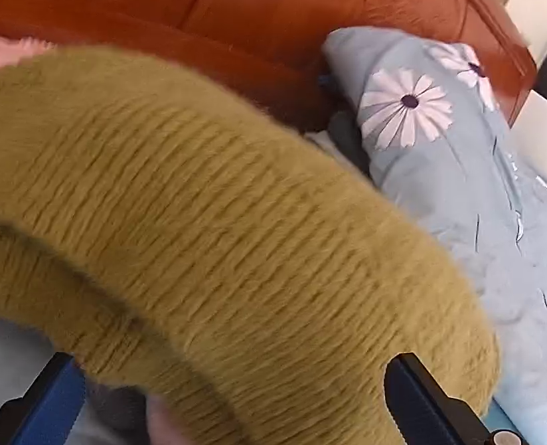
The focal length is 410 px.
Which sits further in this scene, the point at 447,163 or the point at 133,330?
the point at 447,163

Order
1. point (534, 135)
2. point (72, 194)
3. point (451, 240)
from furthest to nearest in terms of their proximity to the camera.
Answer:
point (534, 135) > point (451, 240) > point (72, 194)

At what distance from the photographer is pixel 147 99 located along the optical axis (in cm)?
12.8

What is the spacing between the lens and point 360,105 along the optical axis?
0.580 metres

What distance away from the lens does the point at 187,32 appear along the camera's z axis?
561 mm

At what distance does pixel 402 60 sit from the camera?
596 millimetres

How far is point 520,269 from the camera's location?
1.962ft

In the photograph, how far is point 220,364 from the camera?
11.4cm

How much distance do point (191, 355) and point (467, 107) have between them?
0.663 metres

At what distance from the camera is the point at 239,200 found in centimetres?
12.1

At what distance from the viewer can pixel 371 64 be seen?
58.1 centimetres

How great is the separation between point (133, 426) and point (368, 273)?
0.111 meters

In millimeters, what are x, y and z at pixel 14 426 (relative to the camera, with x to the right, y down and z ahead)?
(-54, 43, 65)

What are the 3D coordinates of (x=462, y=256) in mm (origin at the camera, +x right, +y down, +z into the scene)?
(256, 42, 507)

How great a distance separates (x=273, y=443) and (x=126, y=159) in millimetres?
98

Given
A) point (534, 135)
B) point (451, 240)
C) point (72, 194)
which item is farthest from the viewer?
point (534, 135)

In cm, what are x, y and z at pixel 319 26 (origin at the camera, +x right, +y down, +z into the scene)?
(8.8, -34.6, 66.3)

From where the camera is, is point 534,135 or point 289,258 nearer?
point 289,258

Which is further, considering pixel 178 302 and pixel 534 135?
pixel 534 135

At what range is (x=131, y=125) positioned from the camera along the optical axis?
0.119 m

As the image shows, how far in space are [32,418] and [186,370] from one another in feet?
0.178

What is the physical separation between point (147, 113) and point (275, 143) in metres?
0.045
